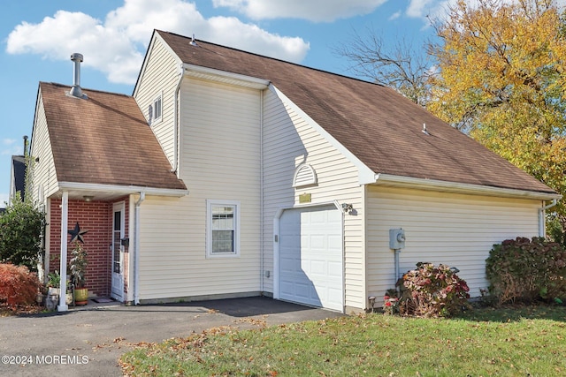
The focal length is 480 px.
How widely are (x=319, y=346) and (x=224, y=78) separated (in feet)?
25.6

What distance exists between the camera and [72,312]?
32.0 ft

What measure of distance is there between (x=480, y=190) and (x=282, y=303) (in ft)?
17.5

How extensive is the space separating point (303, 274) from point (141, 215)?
3978mm

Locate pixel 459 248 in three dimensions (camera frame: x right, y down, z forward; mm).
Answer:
(4125, 1406, 11180)

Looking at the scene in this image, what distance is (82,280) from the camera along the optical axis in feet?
36.1

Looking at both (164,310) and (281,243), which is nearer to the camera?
(164,310)

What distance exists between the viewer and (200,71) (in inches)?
471

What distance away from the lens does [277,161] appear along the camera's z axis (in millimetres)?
12180

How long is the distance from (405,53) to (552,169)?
11.9 metres

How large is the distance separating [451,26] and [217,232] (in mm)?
14856

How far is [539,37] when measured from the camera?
58.4 ft

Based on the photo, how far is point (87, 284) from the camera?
12.2m

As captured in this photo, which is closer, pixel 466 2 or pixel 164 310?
pixel 164 310

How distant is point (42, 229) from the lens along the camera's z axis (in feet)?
39.7

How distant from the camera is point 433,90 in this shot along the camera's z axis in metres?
22.0

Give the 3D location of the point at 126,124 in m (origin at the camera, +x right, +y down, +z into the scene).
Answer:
(-4.44, -1.83, 13.52)

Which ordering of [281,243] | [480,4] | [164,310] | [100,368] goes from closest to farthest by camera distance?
[100,368] < [164,310] < [281,243] < [480,4]

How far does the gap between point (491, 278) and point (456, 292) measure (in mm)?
2938

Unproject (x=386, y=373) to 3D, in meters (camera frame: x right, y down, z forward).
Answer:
(1.23, 2.22, 5.73)

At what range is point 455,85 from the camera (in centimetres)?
1998

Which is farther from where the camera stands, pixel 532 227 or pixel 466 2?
pixel 466 2

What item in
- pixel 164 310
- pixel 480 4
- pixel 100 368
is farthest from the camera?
pixel 480 4
